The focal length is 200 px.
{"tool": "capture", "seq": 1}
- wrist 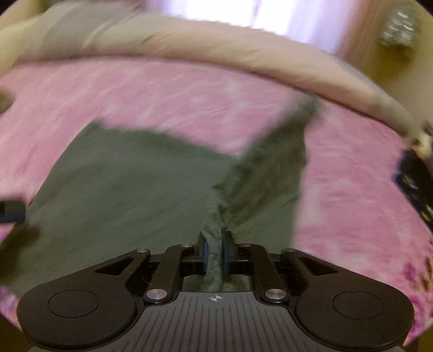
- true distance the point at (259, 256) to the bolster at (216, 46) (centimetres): 69.5
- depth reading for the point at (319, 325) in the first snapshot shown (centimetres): 3.9
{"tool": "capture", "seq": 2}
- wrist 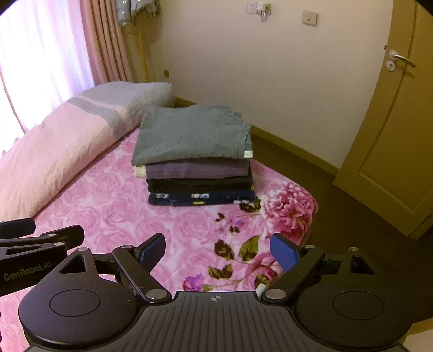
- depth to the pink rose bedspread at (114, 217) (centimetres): 60.3
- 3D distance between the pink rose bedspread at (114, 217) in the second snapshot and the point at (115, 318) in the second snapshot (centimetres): 64.0
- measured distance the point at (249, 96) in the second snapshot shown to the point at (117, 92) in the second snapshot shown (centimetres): 96.8
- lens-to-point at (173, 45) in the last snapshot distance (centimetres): 149.9
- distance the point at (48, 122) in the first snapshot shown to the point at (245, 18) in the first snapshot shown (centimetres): 160.3
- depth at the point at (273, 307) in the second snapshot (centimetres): 5.2
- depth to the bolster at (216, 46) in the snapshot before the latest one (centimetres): 55.8
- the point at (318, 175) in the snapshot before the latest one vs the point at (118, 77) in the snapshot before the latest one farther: point at (118, 77) in the snapshot before the latest one
